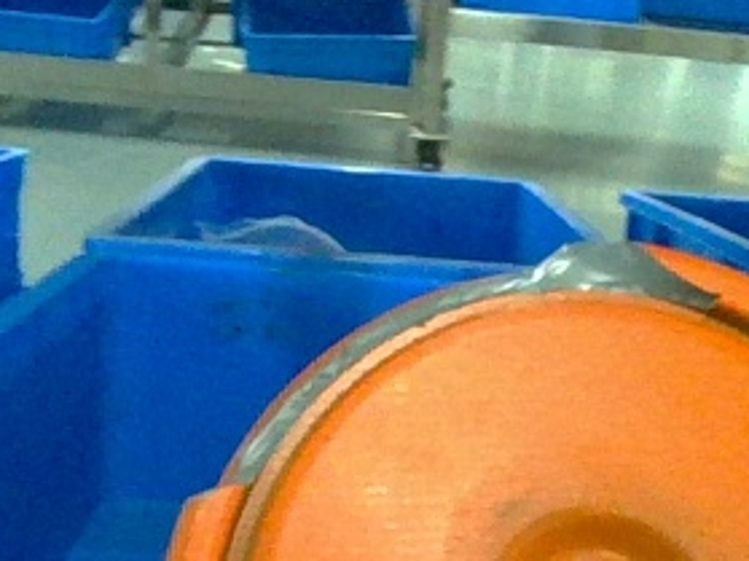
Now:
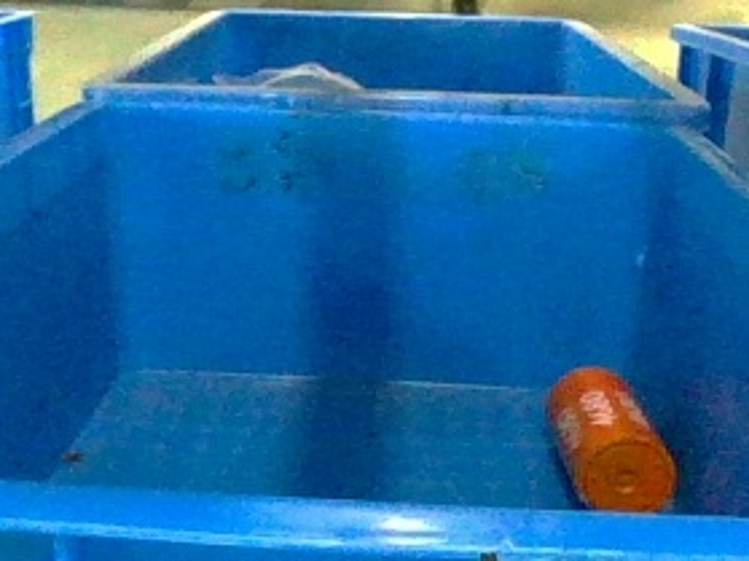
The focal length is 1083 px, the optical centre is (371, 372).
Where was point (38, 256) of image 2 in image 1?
[42, 397]
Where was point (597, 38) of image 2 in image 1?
[551, 202]
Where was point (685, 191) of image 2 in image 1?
hidden
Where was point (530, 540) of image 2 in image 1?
out of view
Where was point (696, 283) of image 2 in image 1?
hidden
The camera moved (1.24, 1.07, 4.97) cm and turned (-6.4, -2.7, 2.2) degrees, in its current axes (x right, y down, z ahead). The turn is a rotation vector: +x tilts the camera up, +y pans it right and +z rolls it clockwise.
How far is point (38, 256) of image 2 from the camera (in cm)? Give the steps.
Match in image 1: (42, 397)
Lens distortion: small
Corrected for the turn = (42, 397) rotated by (6.4, 2.7, -2.2) degrees = (95, 288)
Disparity in x = 95 - 38 = 57 px
Pixels from centre = 95 - 371 = -276 px
Depth = (focal length * move right - pixels from centre * move ahead) / disparity = (1083 * 1.24 - (-276) * 4.97) / 57 = (1342.92 - (-1371.72)) / 57 = 2714.64 / 57 = 47.6 cm
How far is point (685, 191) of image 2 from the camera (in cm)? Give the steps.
Match in image 1: hidden, so can't triangulate
Depth by eye ~ 52.1 cm
